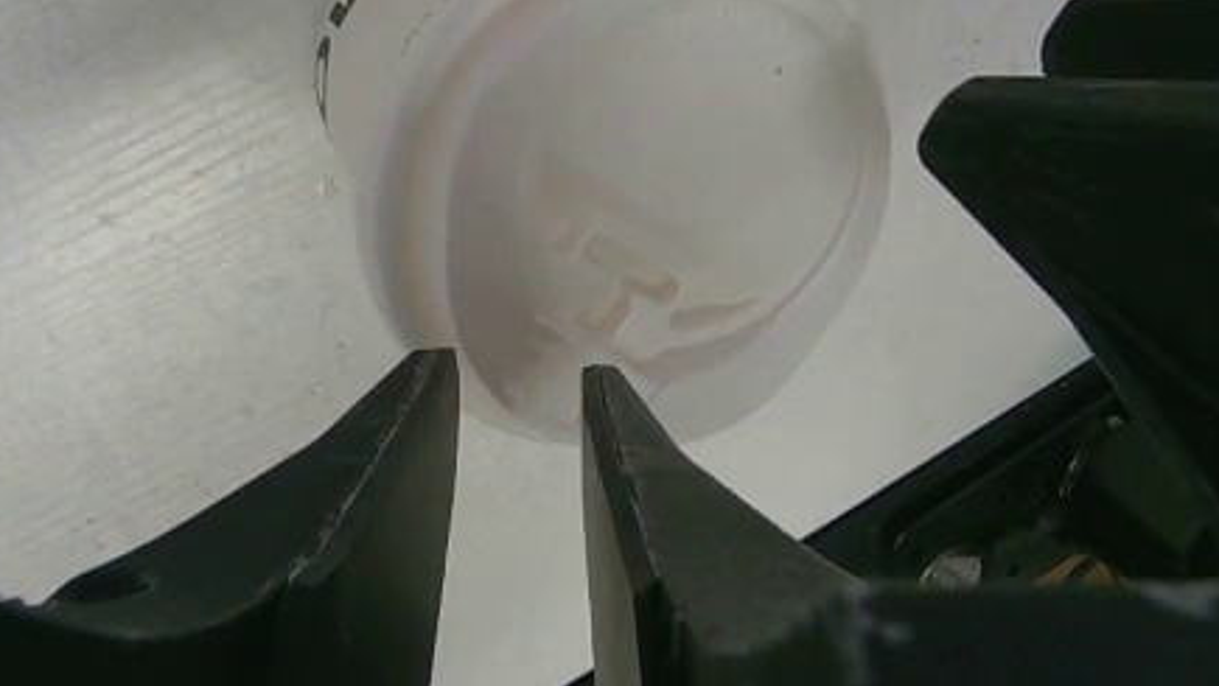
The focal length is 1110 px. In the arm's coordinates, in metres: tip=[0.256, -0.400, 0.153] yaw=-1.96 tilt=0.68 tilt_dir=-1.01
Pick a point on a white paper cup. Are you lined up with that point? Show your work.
White paper cup: at (603, 116)
Where the gripper would land if lowered vertically: (484, 347)
Error right in the image ≈ 0.018 m
Error up in the image ≈ 0.031 m
Image right, in the arm's axes = (cos(yaw), sin(yaw)) = (cos(-1.96), sin(-1.96)) = (-0.379, -0.925)
Image up, in the arm's axes = (-sin(yaw), cos(yaw)) = (0.925, -0.379)
Move = error right × image right + error up × image up = 0.018 × (-0.379, -0.925) + 0.031 × (0.925, -0.379) = (0.022, -0.028) m
Target = tip + move = (0.256, -0.400) + (0.022, -0.028) = (0.278, -0.428) m
Distance to move = √(0.022² + (-0.028)²) = 0.036 m
Lined up (within 0.02 m)? 0.036 ≥ 0.02, so no
